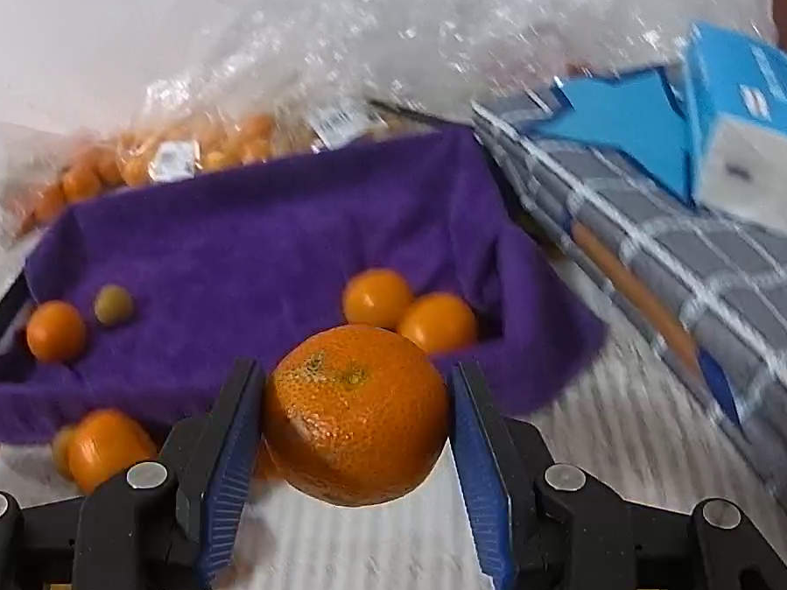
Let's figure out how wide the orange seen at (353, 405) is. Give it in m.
~0.039 m.

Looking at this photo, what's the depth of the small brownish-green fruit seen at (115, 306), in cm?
~30.9 cm.

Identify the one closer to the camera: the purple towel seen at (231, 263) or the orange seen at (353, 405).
The orange.

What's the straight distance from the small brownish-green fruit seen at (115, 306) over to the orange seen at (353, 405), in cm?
~25.5 cm.

